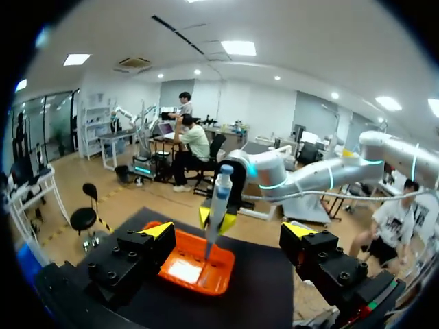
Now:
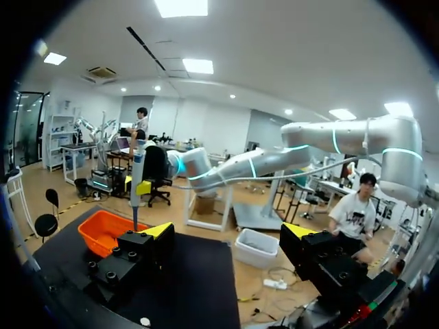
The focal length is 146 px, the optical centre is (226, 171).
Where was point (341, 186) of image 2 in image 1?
[384, 182]
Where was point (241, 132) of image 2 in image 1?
[287, 115]
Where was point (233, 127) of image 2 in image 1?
[279, 110]
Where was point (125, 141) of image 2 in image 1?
[169, 126]
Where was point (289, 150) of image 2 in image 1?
[366, 163]
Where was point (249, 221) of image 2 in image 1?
[295, 212]
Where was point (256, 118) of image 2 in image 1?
[301, 100]
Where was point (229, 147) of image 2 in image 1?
[276, 129]
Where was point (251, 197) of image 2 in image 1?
hidden
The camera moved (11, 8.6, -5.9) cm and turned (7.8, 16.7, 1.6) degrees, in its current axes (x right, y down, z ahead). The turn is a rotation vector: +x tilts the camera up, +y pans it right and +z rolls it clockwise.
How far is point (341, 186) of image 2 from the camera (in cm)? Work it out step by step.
In image 1: (384, 182)
Lens distortion: too large to triangulate
Depth ≈ 236.0 cm
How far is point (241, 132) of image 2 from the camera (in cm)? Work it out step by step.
In image 1: (287, 115)
Lens distortion: too large to triangulate
Depth ≈ 504.3 cm
